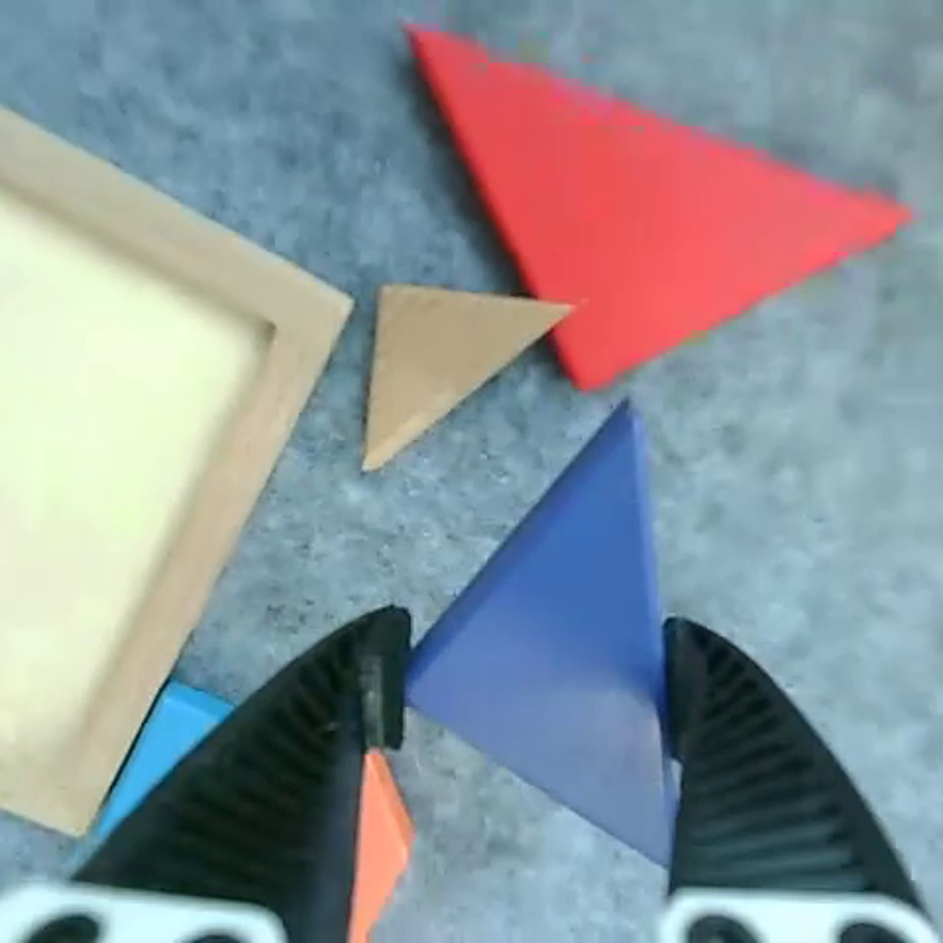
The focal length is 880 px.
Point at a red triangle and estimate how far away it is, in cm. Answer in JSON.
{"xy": [645, 207], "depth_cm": 15.7}
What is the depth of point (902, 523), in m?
0.181
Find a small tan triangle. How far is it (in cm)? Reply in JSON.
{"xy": [439, 354], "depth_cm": 15.7}
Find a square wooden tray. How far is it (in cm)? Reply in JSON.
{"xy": [281, 325], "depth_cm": 15.4}
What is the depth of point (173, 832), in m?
0.082
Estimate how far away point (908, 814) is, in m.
0.199
